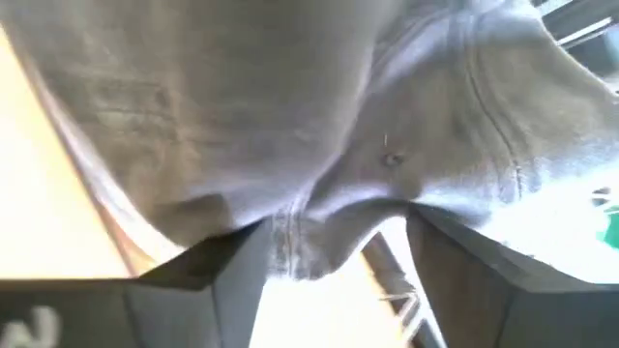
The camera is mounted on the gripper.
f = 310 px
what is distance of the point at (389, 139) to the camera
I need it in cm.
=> About 9.8 cm.
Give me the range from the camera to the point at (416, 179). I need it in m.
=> Somewhere near 0.094 m.
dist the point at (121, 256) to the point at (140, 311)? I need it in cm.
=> Straight line: 17.3 cm.
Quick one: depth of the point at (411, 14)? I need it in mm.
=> Somewhere near 93 mm.
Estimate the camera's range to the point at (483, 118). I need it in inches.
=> 3.6 in.
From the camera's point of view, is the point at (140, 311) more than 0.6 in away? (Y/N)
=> Y
